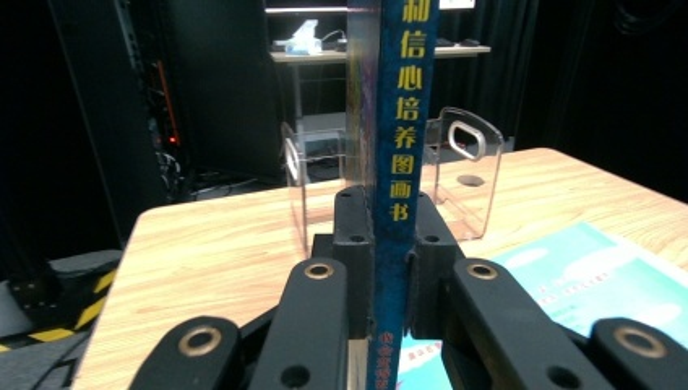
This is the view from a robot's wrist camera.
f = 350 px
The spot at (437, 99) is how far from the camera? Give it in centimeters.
239.0 cm

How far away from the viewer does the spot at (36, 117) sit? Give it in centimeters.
108.3 cm

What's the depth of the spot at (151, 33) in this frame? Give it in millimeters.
1692 mm

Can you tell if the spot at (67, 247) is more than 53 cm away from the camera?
Yes

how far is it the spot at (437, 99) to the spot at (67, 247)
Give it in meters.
2.162 m

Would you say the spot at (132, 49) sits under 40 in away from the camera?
No

